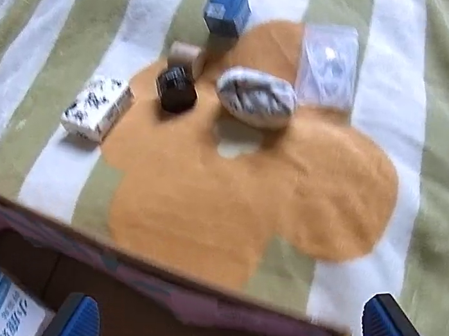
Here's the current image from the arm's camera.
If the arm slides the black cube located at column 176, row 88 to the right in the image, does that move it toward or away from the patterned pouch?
toward
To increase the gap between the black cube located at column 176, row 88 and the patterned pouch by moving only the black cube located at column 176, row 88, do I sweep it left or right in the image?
left
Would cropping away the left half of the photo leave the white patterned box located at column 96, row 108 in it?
no
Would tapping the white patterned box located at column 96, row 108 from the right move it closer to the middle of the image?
no
